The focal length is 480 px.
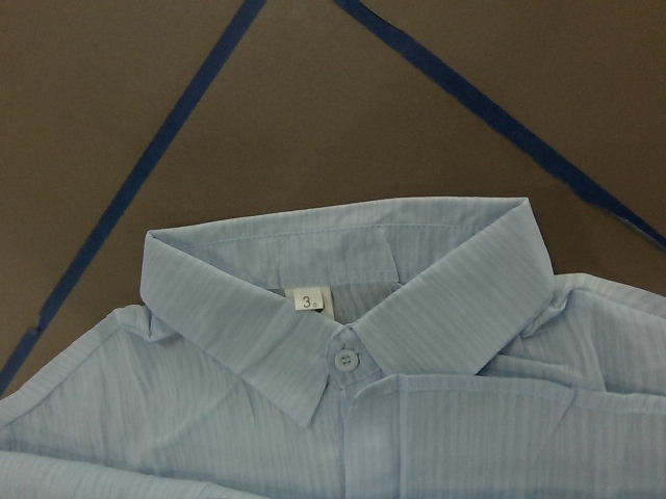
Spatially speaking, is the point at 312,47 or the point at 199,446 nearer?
the point at 312,47

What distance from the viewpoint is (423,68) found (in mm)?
236

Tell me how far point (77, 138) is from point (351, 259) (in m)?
0.176

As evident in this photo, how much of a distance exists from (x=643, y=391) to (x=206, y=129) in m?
0.257

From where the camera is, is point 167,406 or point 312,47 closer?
point 312,47

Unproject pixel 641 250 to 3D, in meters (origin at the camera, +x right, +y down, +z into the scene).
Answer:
(0.142, 0.001, 0.222)

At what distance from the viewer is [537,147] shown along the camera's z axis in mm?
228

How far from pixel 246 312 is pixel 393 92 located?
0.453 ft

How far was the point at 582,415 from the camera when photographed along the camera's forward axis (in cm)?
23.3

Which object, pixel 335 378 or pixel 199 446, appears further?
pixel 199 446

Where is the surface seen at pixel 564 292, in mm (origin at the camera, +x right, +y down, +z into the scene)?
(110, 21, 230)

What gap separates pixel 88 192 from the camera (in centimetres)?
28.2

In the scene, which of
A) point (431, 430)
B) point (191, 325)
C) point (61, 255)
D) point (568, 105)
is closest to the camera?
point (568, 105)

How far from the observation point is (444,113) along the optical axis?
0.236 m

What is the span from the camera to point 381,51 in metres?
0.240

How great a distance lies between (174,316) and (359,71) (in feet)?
0.542

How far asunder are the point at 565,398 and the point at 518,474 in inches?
1.81

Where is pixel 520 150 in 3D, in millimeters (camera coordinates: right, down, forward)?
(89, -47, 230)

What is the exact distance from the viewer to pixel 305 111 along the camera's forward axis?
0.251 metres

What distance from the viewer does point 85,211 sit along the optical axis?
0.929ft

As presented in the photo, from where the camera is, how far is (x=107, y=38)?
271mm

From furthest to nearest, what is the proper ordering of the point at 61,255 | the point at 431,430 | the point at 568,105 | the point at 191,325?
the point at 61,255 > the point at 191,325 > the point at 431,430 > the point at 568,105

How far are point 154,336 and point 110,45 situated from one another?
0.167m
